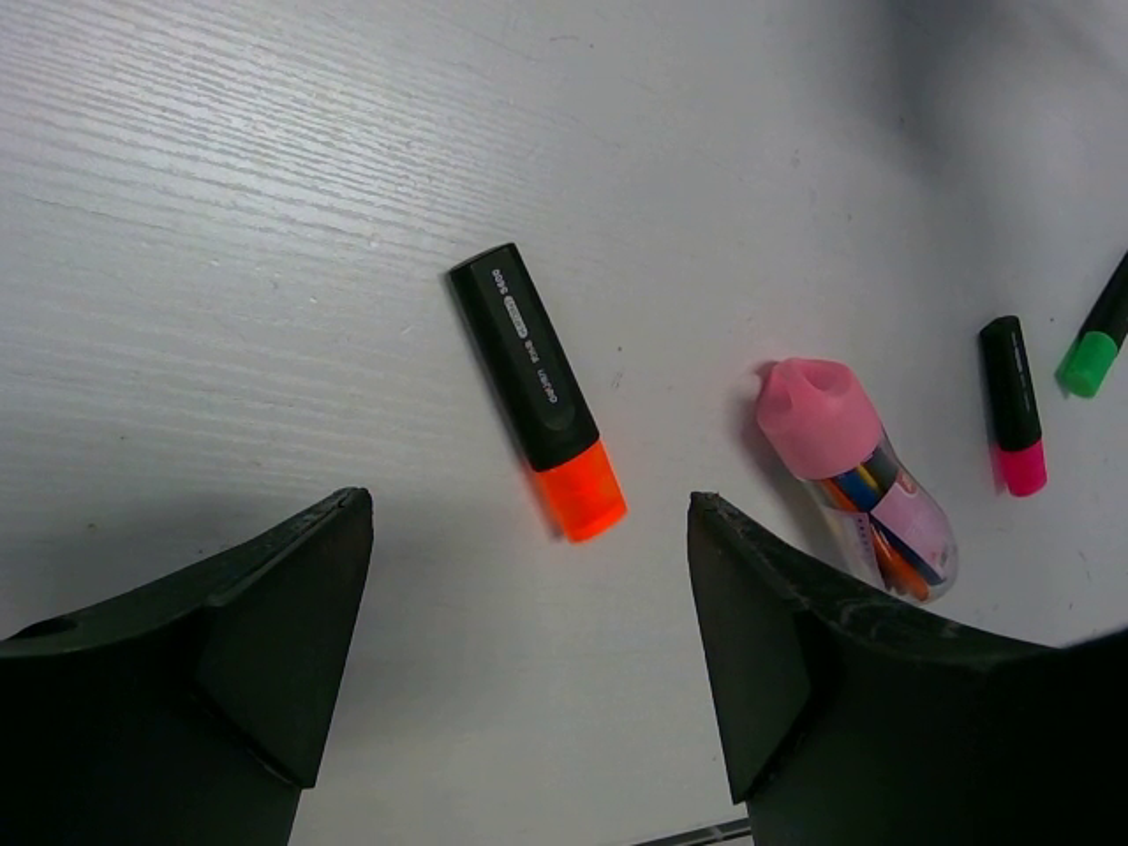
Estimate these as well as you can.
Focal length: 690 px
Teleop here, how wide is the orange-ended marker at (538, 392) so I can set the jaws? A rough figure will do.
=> I'd estimate 0.03 m.
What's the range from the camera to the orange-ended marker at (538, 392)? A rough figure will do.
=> 0.23 m, roughly.
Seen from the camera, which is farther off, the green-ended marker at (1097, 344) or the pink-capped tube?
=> Probably the green-ended marker.
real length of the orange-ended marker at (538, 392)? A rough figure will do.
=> Maybe 0.10 m.
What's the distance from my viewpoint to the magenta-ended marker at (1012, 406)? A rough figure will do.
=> Looks like 0.38 m.
